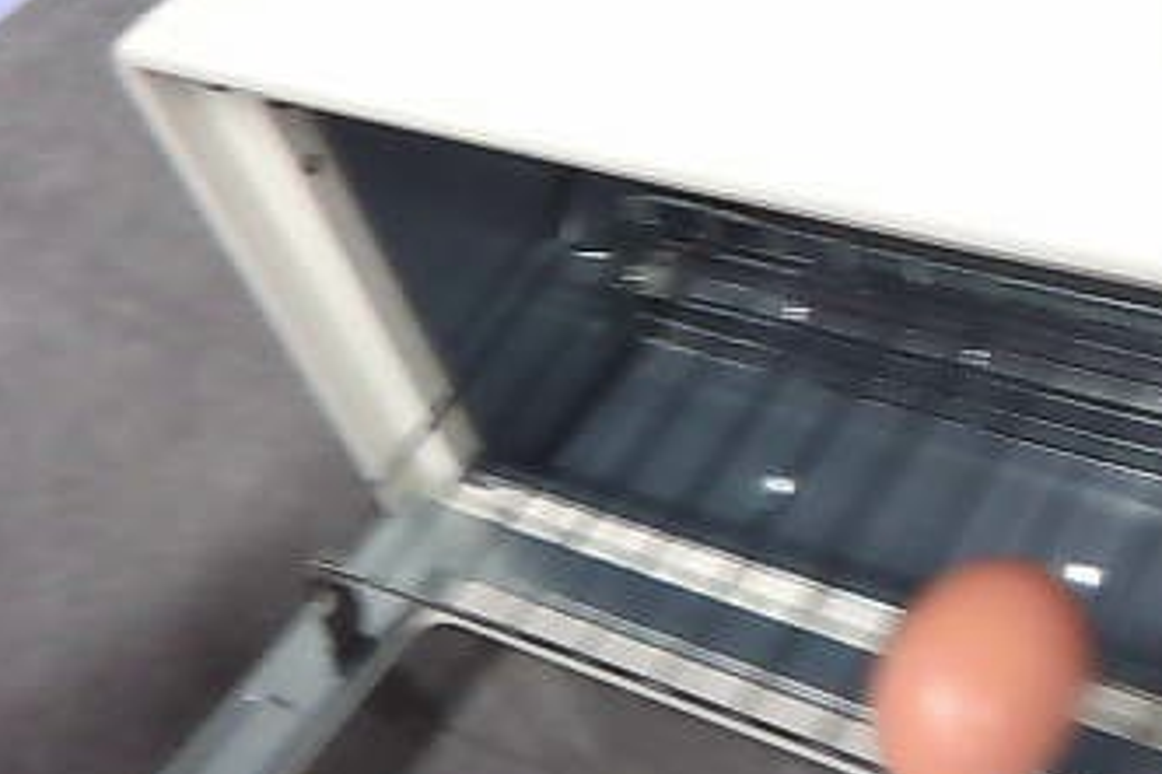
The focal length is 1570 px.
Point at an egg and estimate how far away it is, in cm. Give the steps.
Pixel: (988, 656)
Opposite edges: (873, 682), (1090, 682)
Span in pixels = 1090 - 873 = 217 px
True span ~ 5.1 cm
Depth = focal length * true span / span in pixels = 1570 * 5.1 / 217 = 36.9 cm
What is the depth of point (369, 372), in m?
0.435
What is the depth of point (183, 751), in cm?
49.7
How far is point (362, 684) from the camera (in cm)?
49.9
